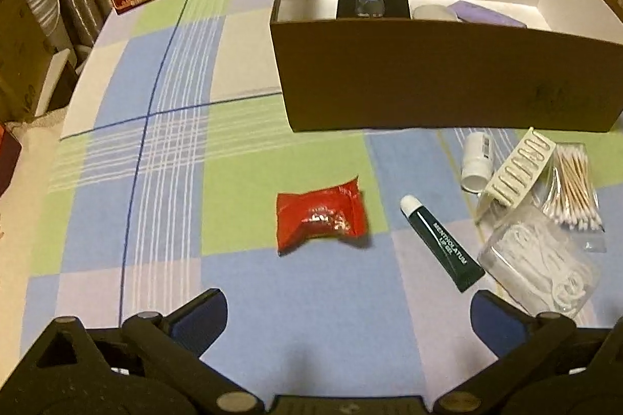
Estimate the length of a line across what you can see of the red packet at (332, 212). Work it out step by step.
Physical size ≈ 6.8 cm
Edge pixels: (276, 224), (365, 206)
Size in pixels = √((365 − 276)² + (224 − 206)²) = 91 px
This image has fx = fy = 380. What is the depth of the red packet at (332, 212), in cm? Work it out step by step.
Depth = focal length × physical size ÷ size in pixels = 380 × 6.8 ÷ 91 = 28.4 cm
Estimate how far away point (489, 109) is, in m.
0.319
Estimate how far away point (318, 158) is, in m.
0.328
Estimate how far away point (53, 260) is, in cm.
27.4
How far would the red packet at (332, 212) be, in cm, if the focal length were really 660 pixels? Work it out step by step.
Depth = focal length × physical size ÷ size in pixels = 660 × 6.8 ÷ 91 = 49.3 cm
